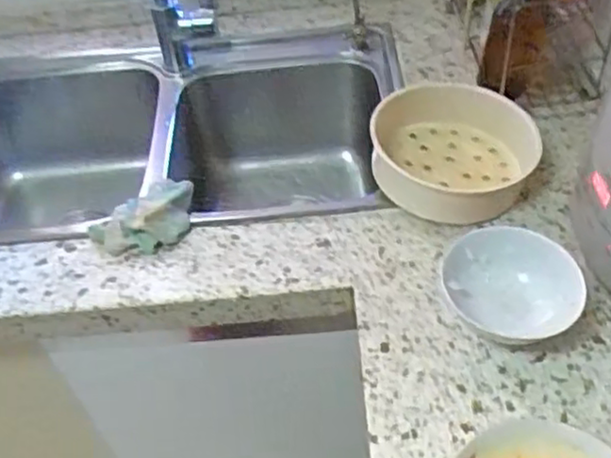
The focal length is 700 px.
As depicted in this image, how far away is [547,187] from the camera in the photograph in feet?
2.787

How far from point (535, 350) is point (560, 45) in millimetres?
393

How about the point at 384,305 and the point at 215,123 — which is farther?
the point at 215,123

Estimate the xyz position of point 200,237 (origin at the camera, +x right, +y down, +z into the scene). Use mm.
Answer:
(-125, 11, 831)

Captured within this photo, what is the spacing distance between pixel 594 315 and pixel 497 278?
0.344ft

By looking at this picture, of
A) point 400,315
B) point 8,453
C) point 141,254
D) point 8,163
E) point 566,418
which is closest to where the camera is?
point 566,418

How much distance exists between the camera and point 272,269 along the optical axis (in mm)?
794

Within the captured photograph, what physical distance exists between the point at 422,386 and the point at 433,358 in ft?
0.109

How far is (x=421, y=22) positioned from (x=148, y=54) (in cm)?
44.6

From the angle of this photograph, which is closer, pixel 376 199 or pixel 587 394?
pixel 587 394

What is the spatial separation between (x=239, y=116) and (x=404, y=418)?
628 mm

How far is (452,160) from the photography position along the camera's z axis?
87.9 cm

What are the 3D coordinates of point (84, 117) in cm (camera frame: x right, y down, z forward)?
(-36.7, -18.6, 115.8)

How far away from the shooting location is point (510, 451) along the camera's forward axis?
24.17 inches

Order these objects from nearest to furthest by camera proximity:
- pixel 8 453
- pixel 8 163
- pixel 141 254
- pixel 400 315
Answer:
1. pixel 400 315
2. pixel 141 254
3. pixel 8 453
4. pixel 8 163

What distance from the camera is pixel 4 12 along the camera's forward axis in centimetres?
111.1

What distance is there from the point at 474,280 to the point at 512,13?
0.327m

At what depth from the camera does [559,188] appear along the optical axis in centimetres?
83.5

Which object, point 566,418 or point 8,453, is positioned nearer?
point 566,418

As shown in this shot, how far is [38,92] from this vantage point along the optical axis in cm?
113.4

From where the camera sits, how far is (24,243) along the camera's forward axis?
84.2 cm

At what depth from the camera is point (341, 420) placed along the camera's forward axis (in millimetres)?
1089

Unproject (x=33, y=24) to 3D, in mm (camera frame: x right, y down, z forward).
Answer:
(-434, -328, 1114)
